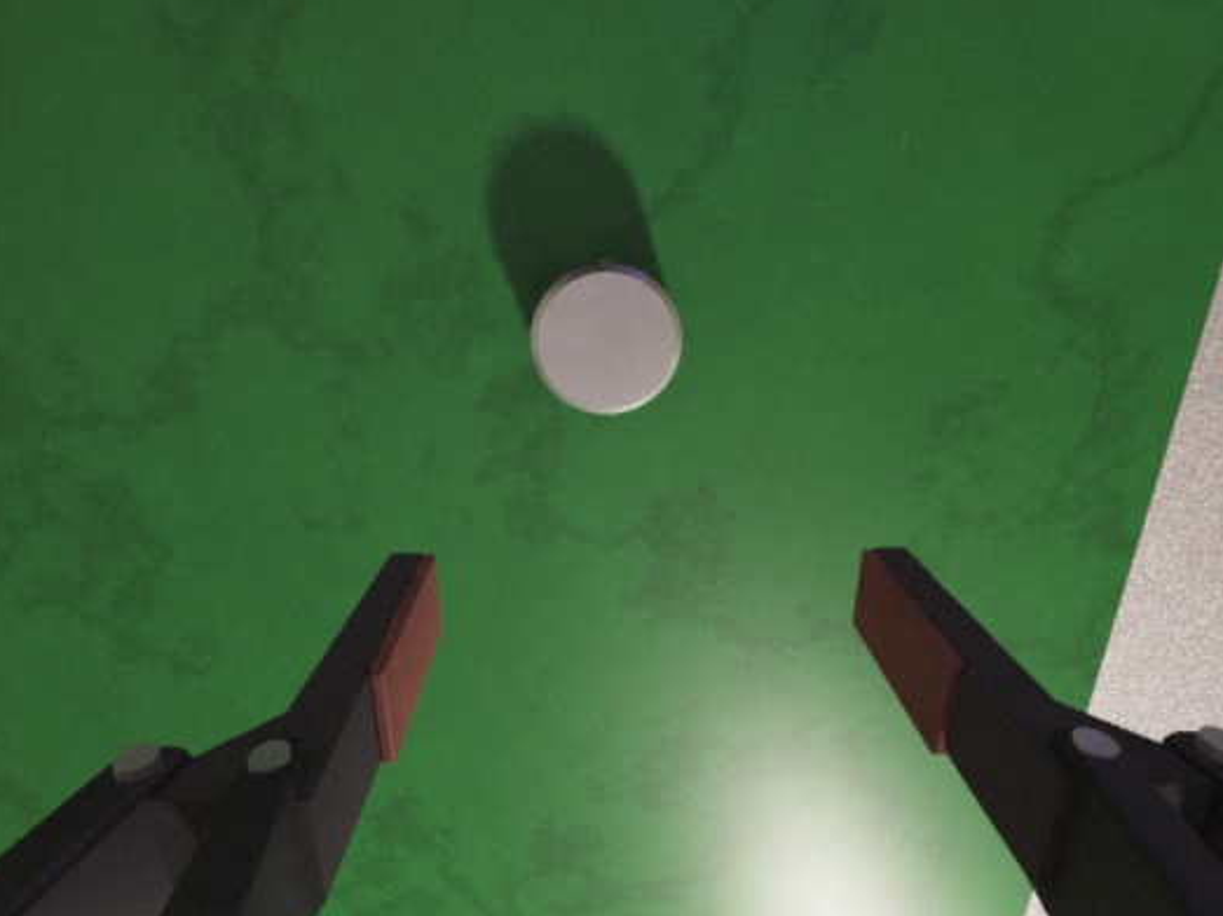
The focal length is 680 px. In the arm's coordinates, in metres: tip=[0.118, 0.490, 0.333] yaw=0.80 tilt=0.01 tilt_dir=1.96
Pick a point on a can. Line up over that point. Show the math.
Can: pixel (605, 338)
Going straight down, the gripper lands at: (610, 339)
Error right in the image ≈ -0.003 m
Error up in the image ≈ 0.000 m
Image right, in the arm's axes = (cos(yaw), sin(yaw)) = (cos(0.80), sin(0.80)) = (0.697, 0.717)
Image up, in the arm's axes = (-sin(yaw), cos(yaw)) = (-0.717, 0.697)
Move = error right × image right + error up × image up = -0.003 × (0.697, 0.717) + 0.000 × (-0.717, 0.697) = (-0.002, -0.002) m
Target = tip + move = (0.118, 0.490) + (-0.002, -0.002) = (0.116, 0.488) m
Distance to move = √((-0.002)² + (-0.002)²) = 0.003 m
Lined up before moving (within 0.02 m)? 0.003 < 0.02, so yes
